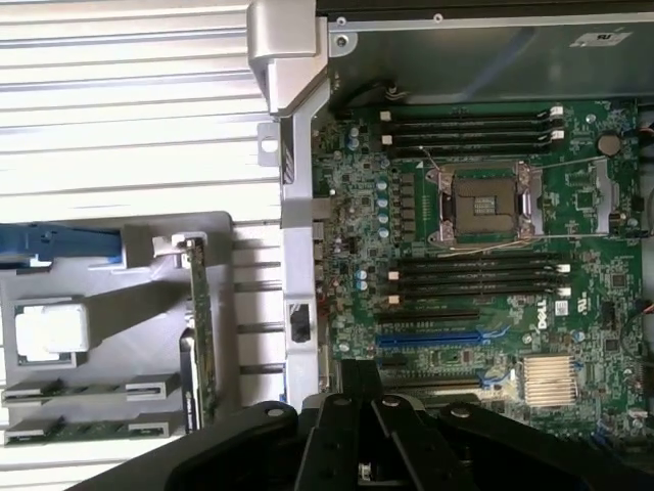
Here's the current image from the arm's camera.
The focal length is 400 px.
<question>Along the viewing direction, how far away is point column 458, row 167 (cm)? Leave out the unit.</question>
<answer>35.5</answer>
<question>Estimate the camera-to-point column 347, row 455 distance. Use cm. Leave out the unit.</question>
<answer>8.1</answer>
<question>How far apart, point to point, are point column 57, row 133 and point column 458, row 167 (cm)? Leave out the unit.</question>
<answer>37.5</answer>
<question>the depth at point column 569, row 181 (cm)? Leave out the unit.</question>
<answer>35.4</answer>
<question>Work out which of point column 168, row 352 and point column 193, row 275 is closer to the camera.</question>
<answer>point column 193, row 275</answer>
